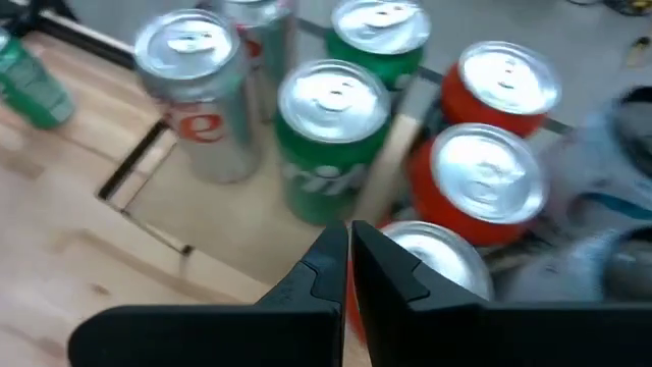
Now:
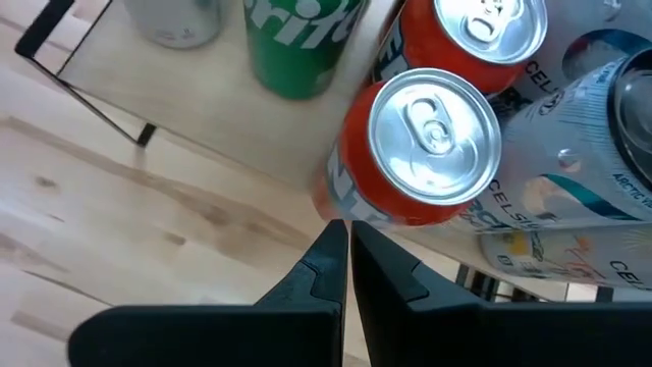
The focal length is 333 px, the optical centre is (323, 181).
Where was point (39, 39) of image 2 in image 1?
[115, 186]
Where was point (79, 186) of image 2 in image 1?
[128, 294]
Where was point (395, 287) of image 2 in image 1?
on the gripper
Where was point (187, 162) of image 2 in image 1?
[225, 271]
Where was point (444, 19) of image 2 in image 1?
[443, 182]
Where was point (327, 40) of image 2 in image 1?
[345, 188]
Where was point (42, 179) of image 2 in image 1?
[98, 287]
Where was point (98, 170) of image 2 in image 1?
[145, 279]
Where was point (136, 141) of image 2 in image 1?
[180, 251]
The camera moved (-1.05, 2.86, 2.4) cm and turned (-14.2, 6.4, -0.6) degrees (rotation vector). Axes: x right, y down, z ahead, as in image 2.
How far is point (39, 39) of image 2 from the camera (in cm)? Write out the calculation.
Match in image 1: (115, 186)
Lens distortion: small
With the camera's turn undone = (115, 186) rotated by (14.2, -6.4, 0.6) degrees = (52, 96)
Disparity in y = 96 − 39 = 57 px
Pixels from centre = 96 − 181 = -85 px
Depth = (focal length × move down − pixels from centre × move ahead) ÷ disparity = (333 × 2.86 − (-85) × 2.4) ÷ 57 = (952.38 − (-204)) ÷ 57 = 1156.38 ÷ 57 = 20.3 cm
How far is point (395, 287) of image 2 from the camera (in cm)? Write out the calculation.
Match in image 1: it moves with the camera, so can't triangulate
Estimated depth ≈ 6.4 cm
